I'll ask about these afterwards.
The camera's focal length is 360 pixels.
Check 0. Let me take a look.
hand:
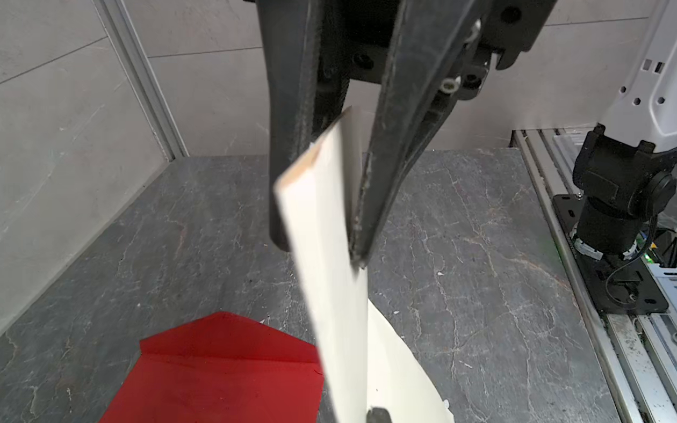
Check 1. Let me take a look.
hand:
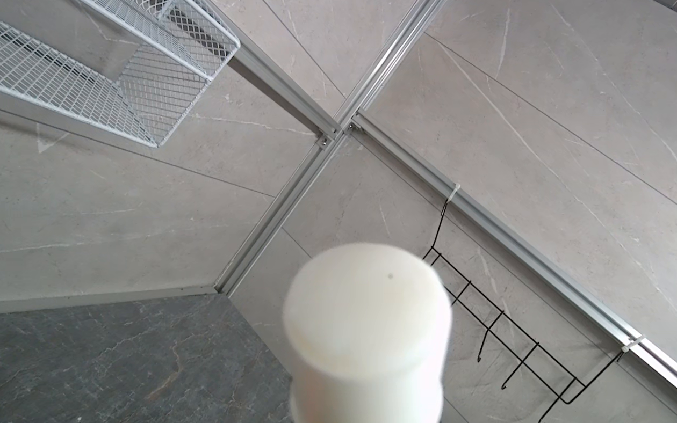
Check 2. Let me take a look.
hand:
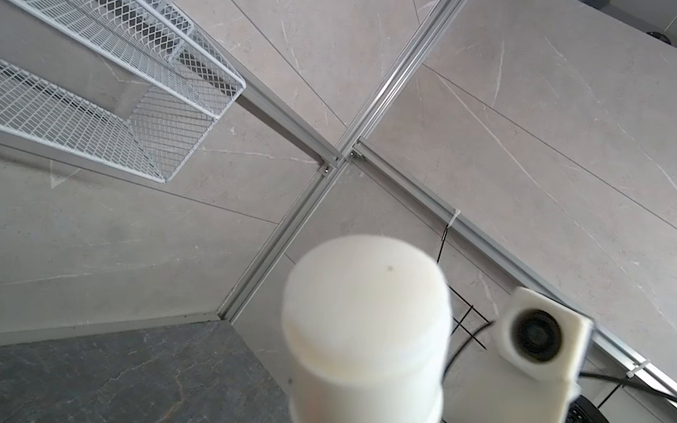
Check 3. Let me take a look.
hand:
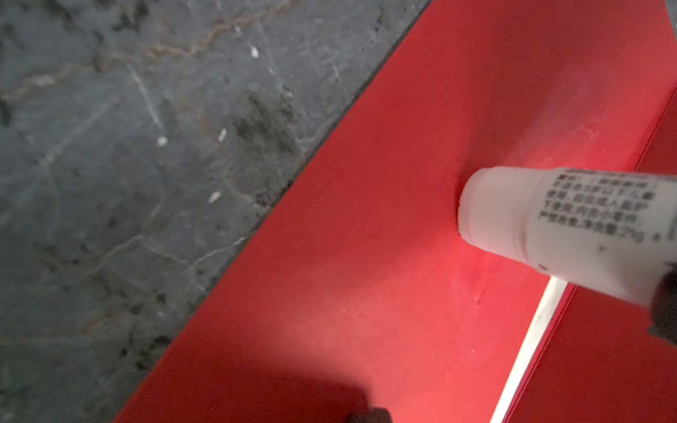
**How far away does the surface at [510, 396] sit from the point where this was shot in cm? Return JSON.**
{"result_cm": 12.1}

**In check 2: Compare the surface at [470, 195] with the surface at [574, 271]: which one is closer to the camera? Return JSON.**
{"result": "surface at [574, 271]"}

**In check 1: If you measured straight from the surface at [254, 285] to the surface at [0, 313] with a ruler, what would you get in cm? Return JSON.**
{"result_cm": 44.4}

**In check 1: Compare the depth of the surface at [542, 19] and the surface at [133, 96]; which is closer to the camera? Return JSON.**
{"result": "surface at [133, 96]"}

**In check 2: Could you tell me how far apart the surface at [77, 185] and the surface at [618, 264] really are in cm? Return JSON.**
{"result_cm": 81.2}

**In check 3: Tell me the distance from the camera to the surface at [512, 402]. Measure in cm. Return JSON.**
{"result_cm": 12.2}

